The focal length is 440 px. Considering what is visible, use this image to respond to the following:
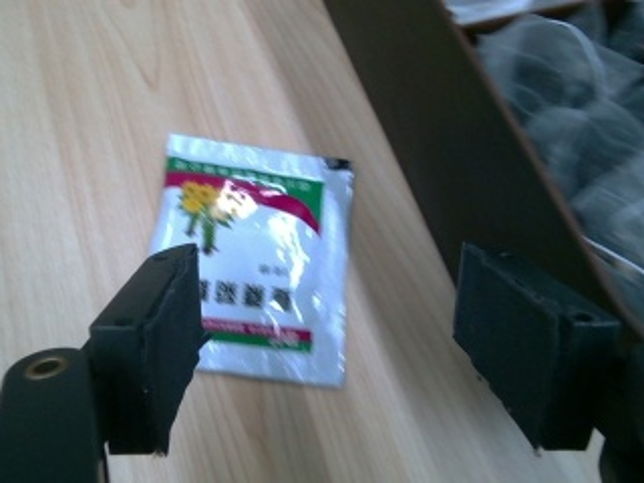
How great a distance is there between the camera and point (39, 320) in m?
0.138

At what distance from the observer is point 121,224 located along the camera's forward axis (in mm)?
154

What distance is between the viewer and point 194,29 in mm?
191

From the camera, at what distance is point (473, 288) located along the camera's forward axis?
0.092 meters

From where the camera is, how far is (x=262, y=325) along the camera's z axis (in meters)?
0.145

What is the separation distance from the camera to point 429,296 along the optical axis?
0.518 ft

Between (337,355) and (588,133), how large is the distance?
9.7 cm

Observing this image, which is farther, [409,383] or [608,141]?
[409,383]

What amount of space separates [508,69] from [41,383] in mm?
135

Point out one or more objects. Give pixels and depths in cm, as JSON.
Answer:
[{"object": "sachet", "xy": [254, 258], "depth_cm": 15.2}]

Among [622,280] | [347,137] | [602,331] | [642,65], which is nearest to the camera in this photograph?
[602,331]

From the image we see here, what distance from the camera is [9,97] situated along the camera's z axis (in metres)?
0.168

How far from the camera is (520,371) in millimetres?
77

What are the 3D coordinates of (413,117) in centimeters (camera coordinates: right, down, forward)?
(3.2, -4.3, 15.5)

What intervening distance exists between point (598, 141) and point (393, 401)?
0.096 meters

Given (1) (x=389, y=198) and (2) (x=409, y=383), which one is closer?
(2) (x=409, y=383)

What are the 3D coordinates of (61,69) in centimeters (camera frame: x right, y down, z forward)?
(-11.0, -7.3, 17.6)

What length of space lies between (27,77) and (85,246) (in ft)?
0.273
